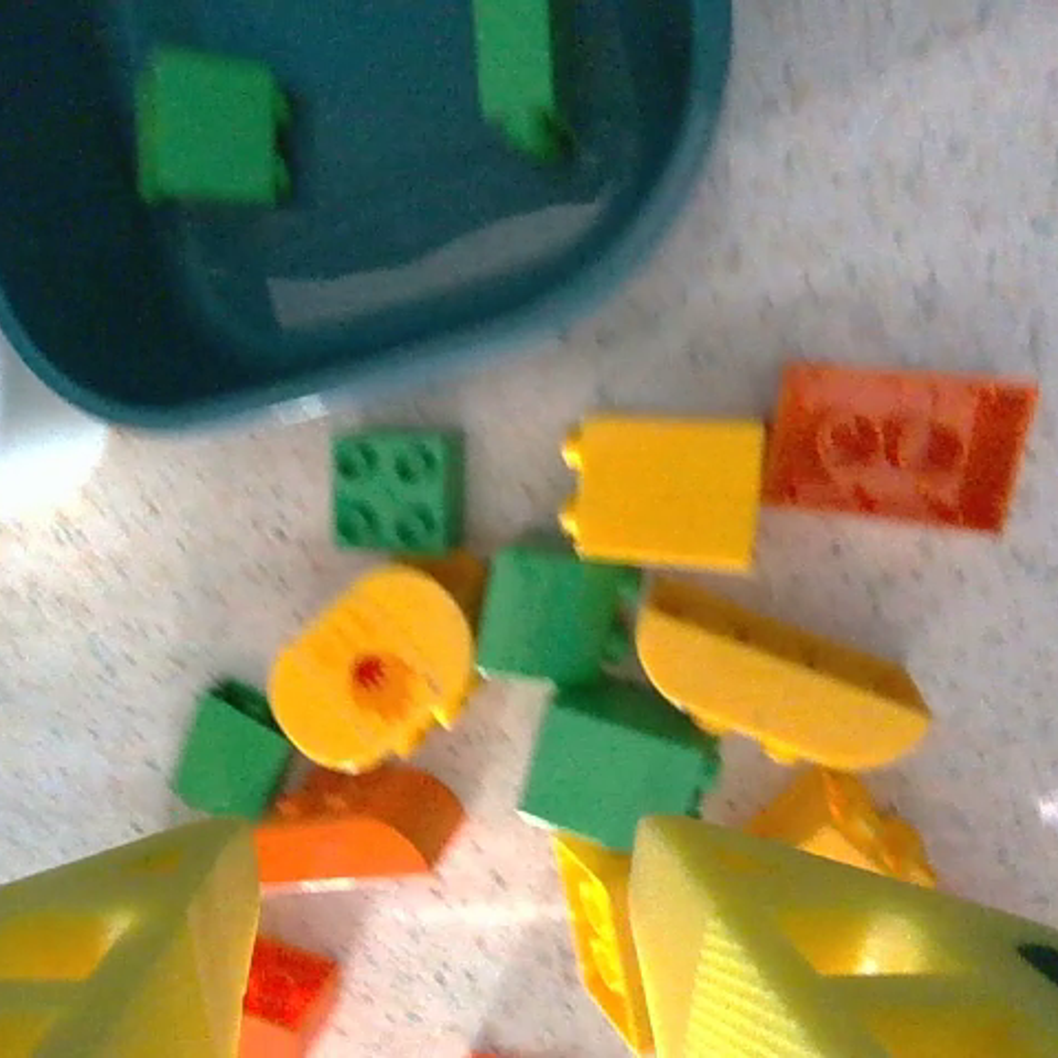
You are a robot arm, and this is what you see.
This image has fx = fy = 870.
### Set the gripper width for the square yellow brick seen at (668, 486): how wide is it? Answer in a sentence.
For the square yellow brick seen at (668, 486), the width is 1.5 inches.

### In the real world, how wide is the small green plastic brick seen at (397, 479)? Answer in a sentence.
The width across the small green plastic brick seen at (397, 479) works out to 1.3 inches.

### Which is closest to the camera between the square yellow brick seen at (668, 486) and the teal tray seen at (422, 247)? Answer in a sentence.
In the comparison between the square yellow brick seen at (668, 486) and the teal tray seen at (422, 247), the closer to the camera is the square yellow brick.

